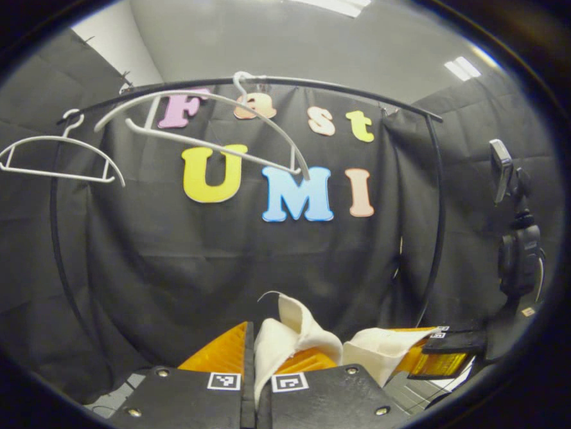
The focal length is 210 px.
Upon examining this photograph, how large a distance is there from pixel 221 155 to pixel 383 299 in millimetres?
1161

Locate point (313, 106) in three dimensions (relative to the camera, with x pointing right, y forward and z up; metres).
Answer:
(0.186, 1.056, 0.719)

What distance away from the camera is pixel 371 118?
1.11 m

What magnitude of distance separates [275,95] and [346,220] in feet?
3.01

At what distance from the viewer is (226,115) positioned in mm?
982

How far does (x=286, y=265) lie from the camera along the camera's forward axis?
84.6cm

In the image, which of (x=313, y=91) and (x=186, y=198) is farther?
(x=313, y=91)

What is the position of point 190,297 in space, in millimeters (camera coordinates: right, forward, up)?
(-402, 754, -412)

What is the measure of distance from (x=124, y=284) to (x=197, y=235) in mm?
471

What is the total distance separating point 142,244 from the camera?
739 millimetres

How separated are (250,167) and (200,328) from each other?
888mm

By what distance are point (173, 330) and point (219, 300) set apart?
323 millimetres

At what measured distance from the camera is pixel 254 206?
0.87 metres

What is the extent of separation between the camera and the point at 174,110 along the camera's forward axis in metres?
0.93

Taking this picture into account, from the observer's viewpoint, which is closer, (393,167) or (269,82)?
(269,82)

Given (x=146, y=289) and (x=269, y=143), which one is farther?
(x=269, y=143)

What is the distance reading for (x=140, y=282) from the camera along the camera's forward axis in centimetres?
71.0

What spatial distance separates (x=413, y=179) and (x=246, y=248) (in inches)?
40.29

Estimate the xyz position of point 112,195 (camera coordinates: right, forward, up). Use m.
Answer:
(-0.824, 0.729, 0.114)

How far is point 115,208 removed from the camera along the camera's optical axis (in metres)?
0.72

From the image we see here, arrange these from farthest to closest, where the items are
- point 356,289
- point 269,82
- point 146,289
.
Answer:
point 356,289 → point 146,289 → point 269,82

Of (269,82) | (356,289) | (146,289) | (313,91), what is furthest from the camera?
(313,91)

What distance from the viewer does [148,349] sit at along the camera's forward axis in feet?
2.20
